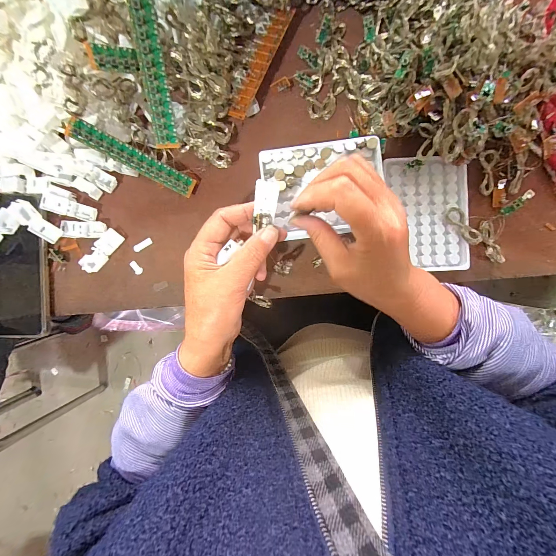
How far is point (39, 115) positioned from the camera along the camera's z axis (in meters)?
0.270

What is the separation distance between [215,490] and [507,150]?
1.421 ft

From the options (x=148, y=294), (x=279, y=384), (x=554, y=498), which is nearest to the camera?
(x=554, y=498)

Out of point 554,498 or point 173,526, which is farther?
point 173,526

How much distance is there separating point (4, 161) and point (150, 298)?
22.1 centimetres

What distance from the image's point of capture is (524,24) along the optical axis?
26.0 centimetres

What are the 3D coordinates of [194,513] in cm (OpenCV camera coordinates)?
(-5.6, 15.6, 17.4)

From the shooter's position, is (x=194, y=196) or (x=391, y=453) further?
(x=194, y=196)

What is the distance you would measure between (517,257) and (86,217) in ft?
1.691

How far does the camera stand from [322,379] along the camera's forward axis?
307 mm

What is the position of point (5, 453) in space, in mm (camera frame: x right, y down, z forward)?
(-1448, 929, 1390)

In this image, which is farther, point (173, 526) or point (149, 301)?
point (149, 301)

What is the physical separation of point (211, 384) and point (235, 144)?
0.884ft

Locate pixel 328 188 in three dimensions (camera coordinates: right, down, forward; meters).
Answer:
(0.035, -0.061, 0.178)

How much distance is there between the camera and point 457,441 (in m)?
0.187

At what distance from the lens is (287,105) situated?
312 mm

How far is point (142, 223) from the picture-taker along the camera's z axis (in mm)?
315

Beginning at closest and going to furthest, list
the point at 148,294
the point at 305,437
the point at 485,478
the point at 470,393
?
1. the point at 485,478
2. the point at 470,393
3. the point at 305,437
4. the point at 148,294

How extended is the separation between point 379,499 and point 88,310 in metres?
0.354

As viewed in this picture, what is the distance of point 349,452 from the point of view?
222 millimetres

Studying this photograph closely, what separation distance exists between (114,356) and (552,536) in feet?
4.201

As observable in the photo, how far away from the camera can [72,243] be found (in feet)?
1.047

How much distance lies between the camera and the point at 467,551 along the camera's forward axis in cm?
15.0
